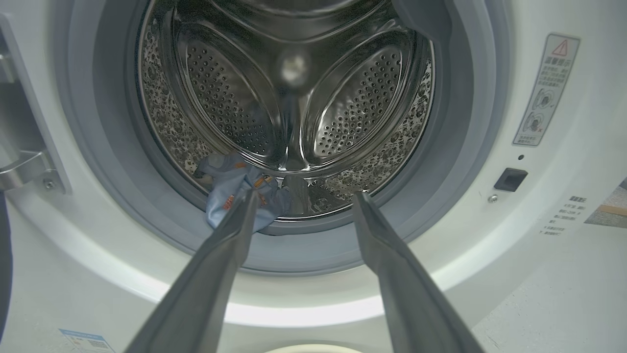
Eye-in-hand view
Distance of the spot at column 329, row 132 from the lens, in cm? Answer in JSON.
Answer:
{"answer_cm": 57.1}
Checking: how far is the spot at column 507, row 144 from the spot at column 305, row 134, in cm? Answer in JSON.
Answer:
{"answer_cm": 42.4}
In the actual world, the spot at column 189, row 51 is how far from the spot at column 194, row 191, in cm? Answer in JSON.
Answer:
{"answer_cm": 30.8}
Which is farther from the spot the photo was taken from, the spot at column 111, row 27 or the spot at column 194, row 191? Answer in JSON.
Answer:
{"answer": "spot at column 194, row 191"}
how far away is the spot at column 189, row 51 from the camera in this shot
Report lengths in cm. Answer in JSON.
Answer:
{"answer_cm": 45.4}
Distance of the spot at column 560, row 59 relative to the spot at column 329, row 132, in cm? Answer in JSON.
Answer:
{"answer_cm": 43.3}
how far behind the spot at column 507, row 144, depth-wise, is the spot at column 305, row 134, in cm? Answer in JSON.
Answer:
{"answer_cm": 37.9}
